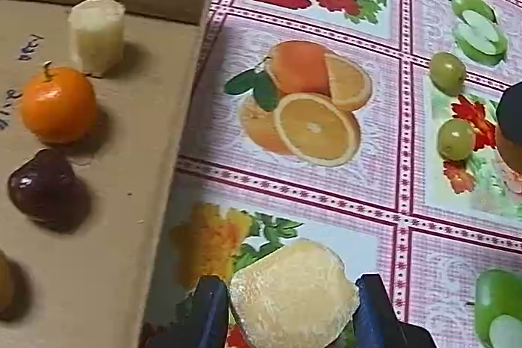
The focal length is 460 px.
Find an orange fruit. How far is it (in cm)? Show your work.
Location: (317, 133)
Edges: (275, 109), (357, 150)
Size in the image = sqrt((357 - 275)^2 + (150 - 109)^2) = 92 px
True size ≈ 4.8 cm
Distance = focal length * true size / size in the image = 460 * 4.8 / 92 = 24.0 cm
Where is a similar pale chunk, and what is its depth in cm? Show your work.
Location: (296, 298)
Edges: (243, 331), (346, 275)
Size in the image = sqrt((346 - 243)^2 + (331 - 275)^2) = 117 px
True size ≈ 2.8 cm
Distance = focal length * true size / size in the image = 460 * 2.8 / 117 = 11.0 cm
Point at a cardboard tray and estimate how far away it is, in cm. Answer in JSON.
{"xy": [85, 281], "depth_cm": 16.7}
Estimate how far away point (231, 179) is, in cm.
21.4
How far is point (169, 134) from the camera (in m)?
0.216
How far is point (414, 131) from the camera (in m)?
0.254
